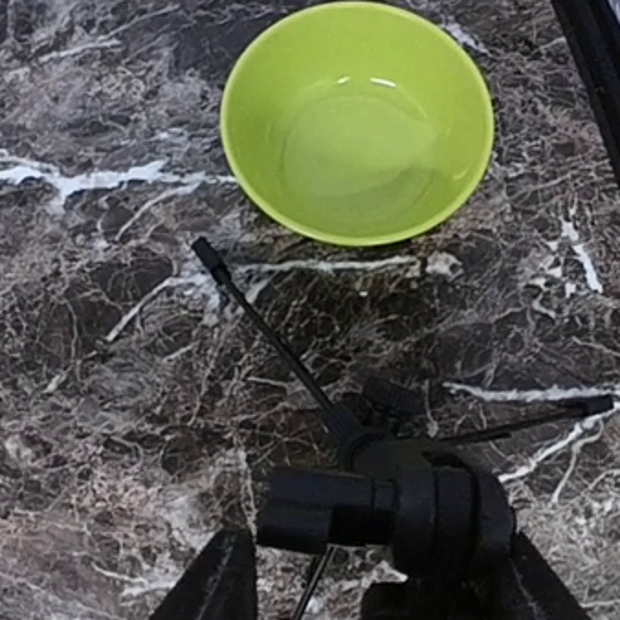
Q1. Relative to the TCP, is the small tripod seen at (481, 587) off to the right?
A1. Yes

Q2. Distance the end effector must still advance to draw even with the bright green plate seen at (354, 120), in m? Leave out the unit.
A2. 0.23

